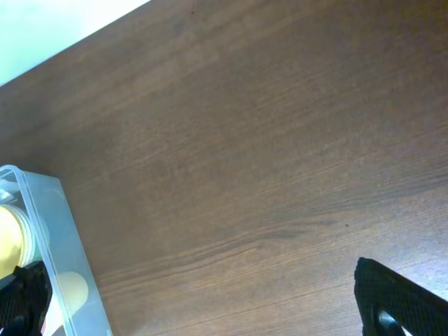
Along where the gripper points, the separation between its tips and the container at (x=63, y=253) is 27 cm.
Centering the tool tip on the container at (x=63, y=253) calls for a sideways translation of 19 cm left.
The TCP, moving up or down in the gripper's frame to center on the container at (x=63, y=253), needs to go 22 cm down.
